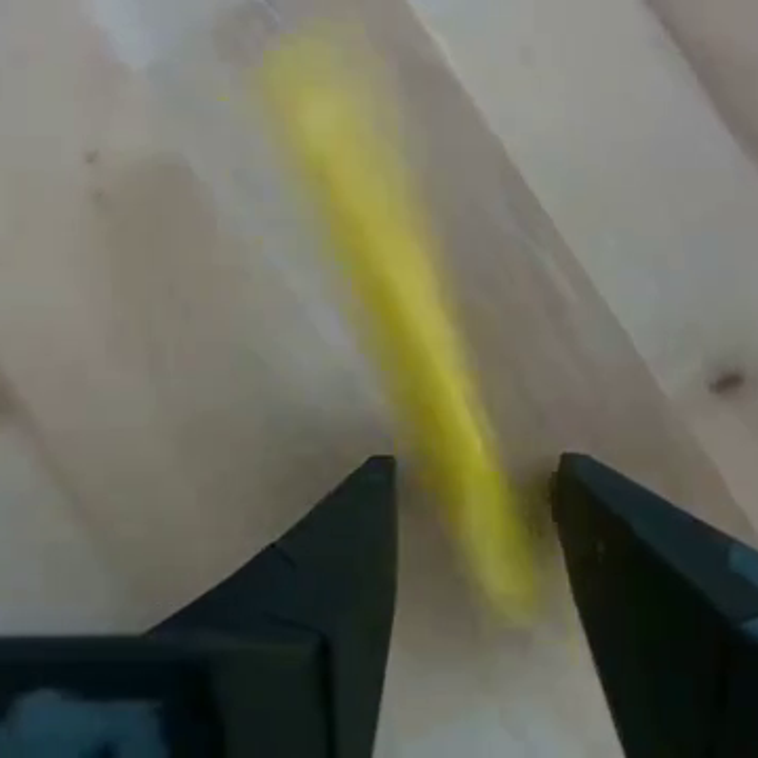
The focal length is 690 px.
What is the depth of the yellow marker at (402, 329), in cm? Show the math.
Physical size: about 1.3 cm
Edge pixels: (370, 342), (448, 311)
Size in the image = sqrt((448 - 370)^2 + (342 - 311)^2) = 84 px
Distance = focal length * physical size / size in the image = 690 * 1.3 / 84 = 10.7 cm
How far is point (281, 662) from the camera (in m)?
0.044
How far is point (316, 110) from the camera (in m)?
0.109
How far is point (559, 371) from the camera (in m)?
0.109
